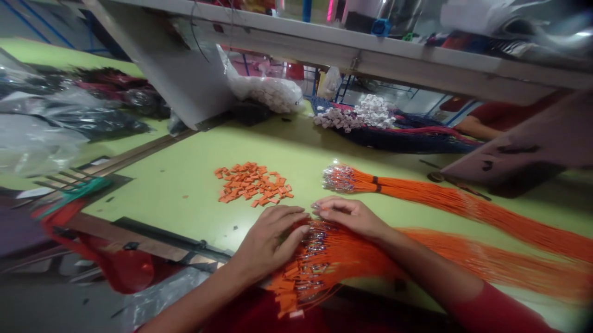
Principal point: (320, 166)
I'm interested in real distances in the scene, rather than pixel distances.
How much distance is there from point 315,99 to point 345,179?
68.2 centimetres

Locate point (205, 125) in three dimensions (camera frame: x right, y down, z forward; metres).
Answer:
(-0.419, -0.197, 0.537)

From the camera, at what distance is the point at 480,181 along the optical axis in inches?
20.50

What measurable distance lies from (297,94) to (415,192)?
0.673 m

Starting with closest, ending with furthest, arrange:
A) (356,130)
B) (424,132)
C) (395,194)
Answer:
(395,194), (356,130), (424,132)

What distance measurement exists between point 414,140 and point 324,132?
1.272 feet

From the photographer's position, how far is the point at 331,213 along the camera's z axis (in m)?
0.254

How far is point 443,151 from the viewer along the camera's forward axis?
0.641m

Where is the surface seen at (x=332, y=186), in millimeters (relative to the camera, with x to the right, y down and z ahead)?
(31, 68, 387)

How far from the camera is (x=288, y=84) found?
60.4 centimetres

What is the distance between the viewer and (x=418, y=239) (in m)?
0.320

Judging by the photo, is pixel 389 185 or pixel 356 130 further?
pixel 356 130

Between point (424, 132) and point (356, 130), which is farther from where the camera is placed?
point (424, 132)

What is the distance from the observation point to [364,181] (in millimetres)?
405

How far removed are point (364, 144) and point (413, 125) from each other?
1.309 ft

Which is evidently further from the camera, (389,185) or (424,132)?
(424,132)

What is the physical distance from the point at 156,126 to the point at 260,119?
337 mm

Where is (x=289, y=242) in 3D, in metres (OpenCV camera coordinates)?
(-0.047, 0.153, 0.223)

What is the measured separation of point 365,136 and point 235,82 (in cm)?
53.7

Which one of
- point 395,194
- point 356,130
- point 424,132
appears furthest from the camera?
point 424,132

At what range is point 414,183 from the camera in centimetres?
42.8

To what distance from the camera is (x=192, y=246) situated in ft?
0.874

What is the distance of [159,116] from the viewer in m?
0.542
